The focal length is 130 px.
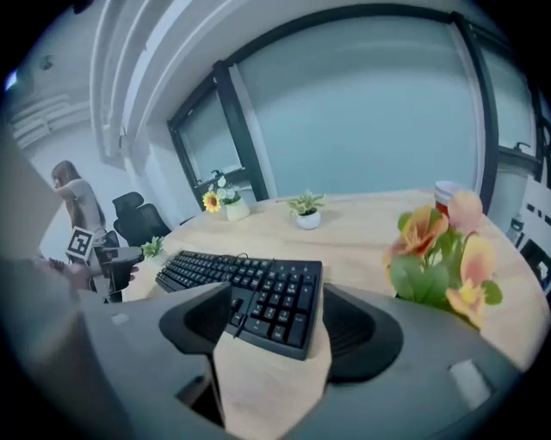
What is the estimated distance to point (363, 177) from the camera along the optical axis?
0.703 m

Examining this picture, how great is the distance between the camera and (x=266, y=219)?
0.467 m

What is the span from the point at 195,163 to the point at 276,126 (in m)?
1.082

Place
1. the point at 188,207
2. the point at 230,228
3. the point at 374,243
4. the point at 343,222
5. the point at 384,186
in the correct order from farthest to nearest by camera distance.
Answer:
the point at 188,207 → the point at 384,186 → the point at 230,228 → the point at 343,222 → the point at 374,243

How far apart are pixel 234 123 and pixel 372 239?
103.0 centimetres

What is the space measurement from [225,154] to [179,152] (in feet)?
2.197

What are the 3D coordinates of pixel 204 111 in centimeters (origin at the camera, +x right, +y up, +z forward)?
(-65.7, 98.4, 89.9)

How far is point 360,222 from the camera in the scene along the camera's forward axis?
30.0cm

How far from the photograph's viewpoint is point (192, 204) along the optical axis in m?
1.412

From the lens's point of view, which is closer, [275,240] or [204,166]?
[275,240]

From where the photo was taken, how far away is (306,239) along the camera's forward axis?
1.004 feet

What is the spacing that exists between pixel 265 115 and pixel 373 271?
1.016 metres

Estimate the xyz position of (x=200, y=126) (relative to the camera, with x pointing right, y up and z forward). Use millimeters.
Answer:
(-746, 902, 1012)

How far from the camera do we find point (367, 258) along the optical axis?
20.2 centimetres

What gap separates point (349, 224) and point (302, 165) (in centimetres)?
66.0

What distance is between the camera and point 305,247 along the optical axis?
11.06 inches

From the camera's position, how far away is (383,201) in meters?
0.348

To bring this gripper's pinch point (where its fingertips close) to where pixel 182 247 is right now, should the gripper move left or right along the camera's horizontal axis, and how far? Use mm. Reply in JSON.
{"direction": "left", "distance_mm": 378}

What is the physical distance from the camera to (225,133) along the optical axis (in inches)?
37.65

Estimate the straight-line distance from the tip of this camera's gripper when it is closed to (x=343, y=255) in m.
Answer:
0.182

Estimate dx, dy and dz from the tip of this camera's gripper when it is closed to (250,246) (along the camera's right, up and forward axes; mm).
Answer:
(-61, -22, 237)

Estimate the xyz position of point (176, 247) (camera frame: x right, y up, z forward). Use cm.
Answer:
(-43.5, -12.5, 47.7)

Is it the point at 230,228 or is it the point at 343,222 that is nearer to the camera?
the point at 343,222

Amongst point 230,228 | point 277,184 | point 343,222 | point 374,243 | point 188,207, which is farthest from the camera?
point 188,207

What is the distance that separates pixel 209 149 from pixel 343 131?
117.3 centimetres

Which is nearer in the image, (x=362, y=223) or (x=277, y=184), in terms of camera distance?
(x=362, y=223)
